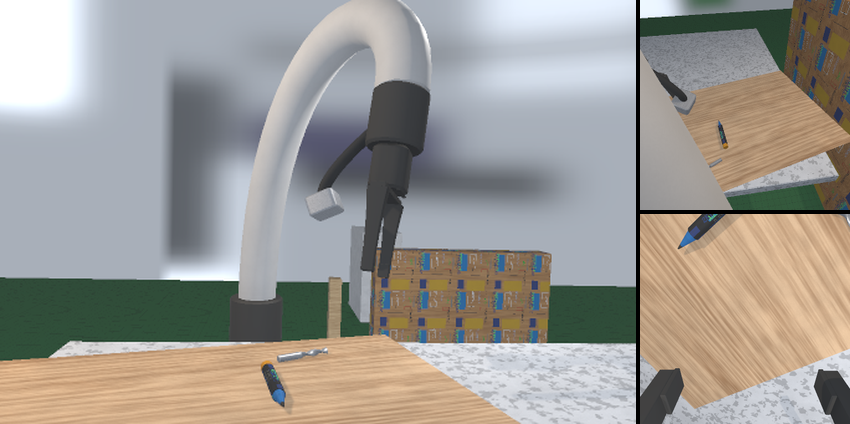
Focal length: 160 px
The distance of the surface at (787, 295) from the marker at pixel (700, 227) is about 4.4 inches.
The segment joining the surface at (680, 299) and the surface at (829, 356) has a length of 8.1 inches.
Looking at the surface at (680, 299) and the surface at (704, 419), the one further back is the surface at (704, 419).
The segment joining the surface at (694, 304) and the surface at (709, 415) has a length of 9.0 inches.
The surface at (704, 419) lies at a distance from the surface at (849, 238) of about 14.5 inches.
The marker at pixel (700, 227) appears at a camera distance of 6.3 inches.
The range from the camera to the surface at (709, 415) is 12.3 inches.
